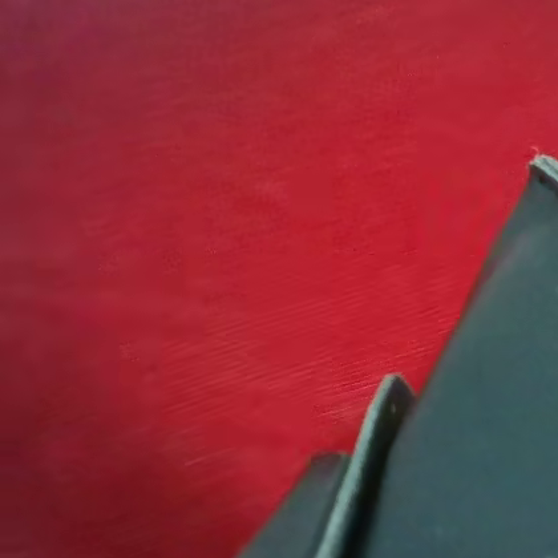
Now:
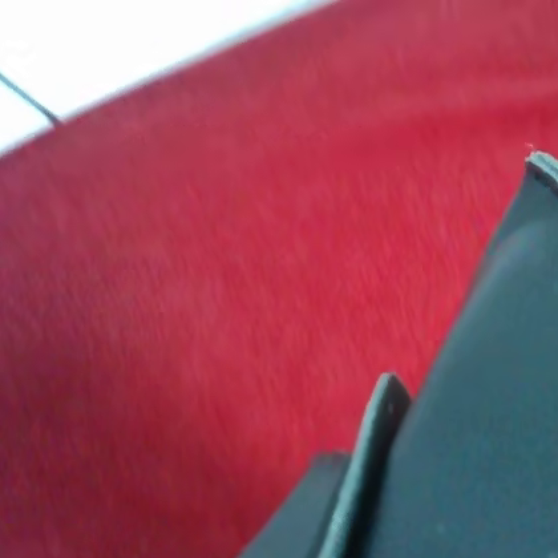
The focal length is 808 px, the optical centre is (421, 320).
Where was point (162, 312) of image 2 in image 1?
[318, 44]
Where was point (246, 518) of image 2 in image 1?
[349, 207]
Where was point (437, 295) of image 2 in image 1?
[536, 77]
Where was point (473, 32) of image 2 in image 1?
out of view
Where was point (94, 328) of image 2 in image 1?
[263, 44]
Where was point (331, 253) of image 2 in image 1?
[458, 29]
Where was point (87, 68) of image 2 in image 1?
out of view
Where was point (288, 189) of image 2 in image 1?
out of view
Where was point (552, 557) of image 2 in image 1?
on the gripper
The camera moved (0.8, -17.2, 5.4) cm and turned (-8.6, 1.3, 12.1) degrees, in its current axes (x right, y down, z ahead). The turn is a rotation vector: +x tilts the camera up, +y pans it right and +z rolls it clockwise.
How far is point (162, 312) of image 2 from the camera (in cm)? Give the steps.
Same point in image 1: (318, 44)
Lens distortion: small
With the camera's turn undone = (318, 44) rotated by (8.6, -1.3, -12.1) degrees = (219, -68)
Parallax in y = -68 - 312 = -380 px
Pixels from centre = -68 - 320 = -388 px
Depth = (focal length · move down - pixels from centre · move ahead) / parallax = (808 · (-17.2) - (-388) · 5.4) / (-380) = (-13897.6 - (-2095.2)) / (-380) = -11802.4 / (-380) = 31.1 cm
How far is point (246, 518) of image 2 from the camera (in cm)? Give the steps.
Same point in image 1: (349, 207)
Lens distortion: small
With the camera's turn undone = (349, 207) rotated by (8.6, -1.3, -12.1) degrees = (292, 101)
Parallax in y = 101 - 518 = -417 px
Pixels from centre = 101 - 320 = -219 px
Depth = (focal length · move down - pixels from centre · move ahead) / parallax = (808 · (-17.2) - (-219) · 5.4) / (-417) = (-13897.6 - (-1182.6)) / (-417) = -12715 / (-417) = 30.5 cm
